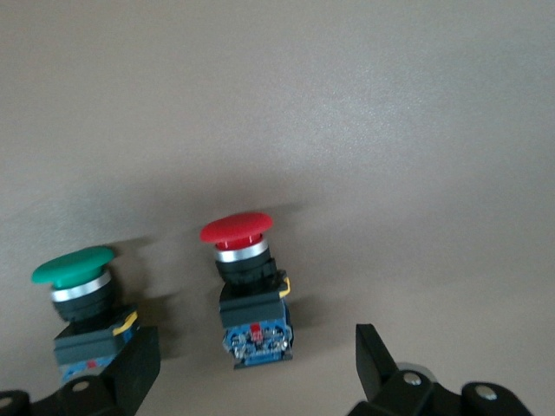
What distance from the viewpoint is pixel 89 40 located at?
18.4 cm

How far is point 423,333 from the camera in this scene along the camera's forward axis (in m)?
0.209

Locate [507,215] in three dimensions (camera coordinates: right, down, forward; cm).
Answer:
(13.7, 0.4, 20.0)

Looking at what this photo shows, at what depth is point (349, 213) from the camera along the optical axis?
0.199 m

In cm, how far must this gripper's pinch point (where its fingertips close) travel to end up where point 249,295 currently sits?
1.9

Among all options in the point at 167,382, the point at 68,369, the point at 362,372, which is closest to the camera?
the point at 362,372

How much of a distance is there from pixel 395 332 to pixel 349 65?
16.3 cm

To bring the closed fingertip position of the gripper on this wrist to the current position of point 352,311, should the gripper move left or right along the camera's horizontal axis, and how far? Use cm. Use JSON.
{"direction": "right", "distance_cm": 5.6}

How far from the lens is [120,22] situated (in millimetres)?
183

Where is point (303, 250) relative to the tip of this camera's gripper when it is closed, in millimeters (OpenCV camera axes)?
(25, -35, 38)

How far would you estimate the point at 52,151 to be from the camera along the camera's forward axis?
19.2cm

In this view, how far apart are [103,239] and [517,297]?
25.6 centimetres

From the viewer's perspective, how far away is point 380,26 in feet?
0.606

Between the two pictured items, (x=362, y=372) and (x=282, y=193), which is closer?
(x=362, y=372)

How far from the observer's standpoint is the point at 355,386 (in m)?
0.213

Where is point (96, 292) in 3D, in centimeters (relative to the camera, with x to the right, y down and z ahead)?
(-10.0, 4.6, 18.3)

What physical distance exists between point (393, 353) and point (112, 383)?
0.165 meters

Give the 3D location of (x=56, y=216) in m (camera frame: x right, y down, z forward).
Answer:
(-0.132, 0.004, 0.197)

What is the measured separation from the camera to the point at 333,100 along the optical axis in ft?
0.624

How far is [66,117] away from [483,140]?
241 mm

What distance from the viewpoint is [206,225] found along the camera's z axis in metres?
0.186

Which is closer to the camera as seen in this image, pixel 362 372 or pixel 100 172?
pixel 362 372

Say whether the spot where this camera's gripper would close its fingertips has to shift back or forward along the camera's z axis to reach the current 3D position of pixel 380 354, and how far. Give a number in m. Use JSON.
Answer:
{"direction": "back", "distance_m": 0.043}

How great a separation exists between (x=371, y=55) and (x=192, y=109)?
10.5 cm

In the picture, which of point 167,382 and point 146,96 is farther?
point 167,382

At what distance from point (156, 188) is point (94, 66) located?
0.247ft

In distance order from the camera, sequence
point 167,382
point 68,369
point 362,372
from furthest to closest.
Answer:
point 167,382, point 68,369, point 362,372
